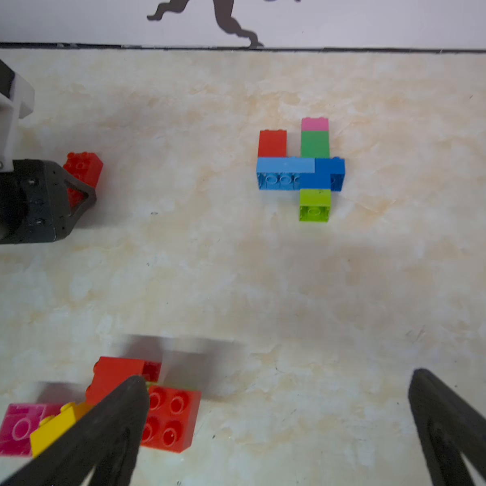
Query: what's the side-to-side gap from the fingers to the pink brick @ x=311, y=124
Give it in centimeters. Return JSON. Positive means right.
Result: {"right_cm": 3.6}
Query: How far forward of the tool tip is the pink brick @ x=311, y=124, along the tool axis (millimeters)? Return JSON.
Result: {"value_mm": 281}
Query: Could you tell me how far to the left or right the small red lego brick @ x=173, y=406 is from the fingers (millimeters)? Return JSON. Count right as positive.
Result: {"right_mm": -70}
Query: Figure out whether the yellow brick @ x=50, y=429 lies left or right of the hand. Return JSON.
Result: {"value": "left"}
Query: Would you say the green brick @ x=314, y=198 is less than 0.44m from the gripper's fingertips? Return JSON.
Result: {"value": true}
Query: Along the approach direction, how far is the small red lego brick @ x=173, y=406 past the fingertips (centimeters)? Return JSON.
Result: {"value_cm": 5.1}
